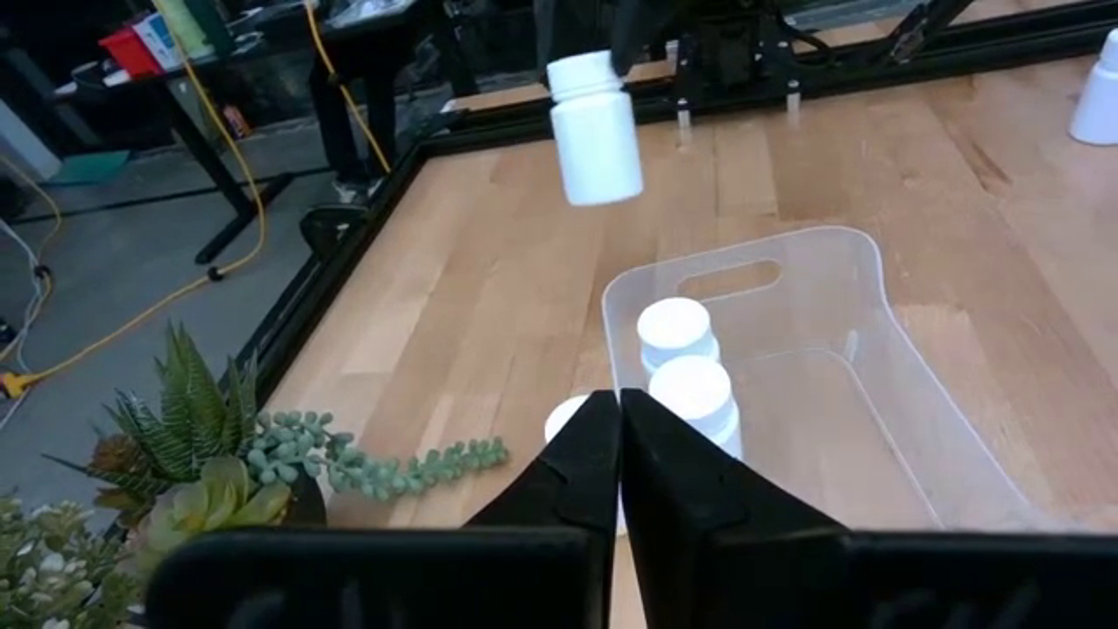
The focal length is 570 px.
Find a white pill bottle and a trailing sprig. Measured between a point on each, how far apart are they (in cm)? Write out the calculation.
White pill bottle: pixel (591, 112), depth ≈ 27.5 cm
Trailing sprig: pixel (289, 444), depth ≈ 29.9 cm
Gap in the image plane ≈ 23.1 cm
Depth gap = 29.9 − 27.5 = 2.4 cm
Straight-line distance = √(gap in the image plane² + depth gap²) = √(23.1² + 2.4²) = 23.2 cm
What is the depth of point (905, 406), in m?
0.30
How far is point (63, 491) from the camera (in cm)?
160.6
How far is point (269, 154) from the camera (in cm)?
330.6
